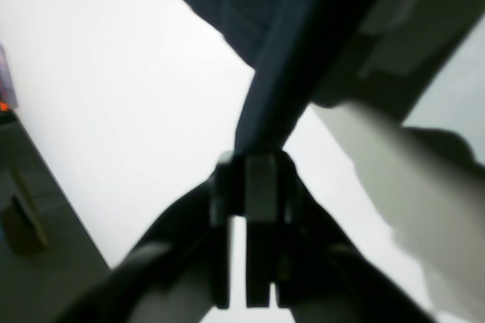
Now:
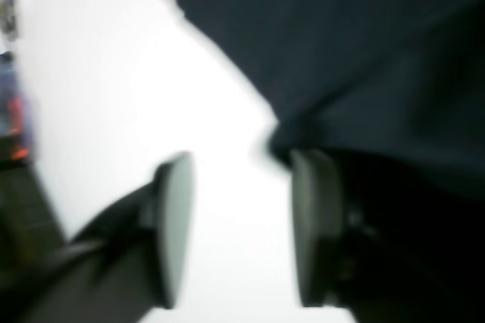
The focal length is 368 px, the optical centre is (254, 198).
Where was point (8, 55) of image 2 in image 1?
out of view
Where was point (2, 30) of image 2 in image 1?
out of view
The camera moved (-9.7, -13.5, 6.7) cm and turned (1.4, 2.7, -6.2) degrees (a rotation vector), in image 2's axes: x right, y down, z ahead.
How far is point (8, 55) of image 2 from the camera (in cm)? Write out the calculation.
Match in image 1: out of view, so can't triangulate
Estimated depth: about 48.9 cm
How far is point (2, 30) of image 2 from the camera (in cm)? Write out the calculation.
Match in image 1: out of view, so can't triangulate
Estimated depth: about 47.5 cm
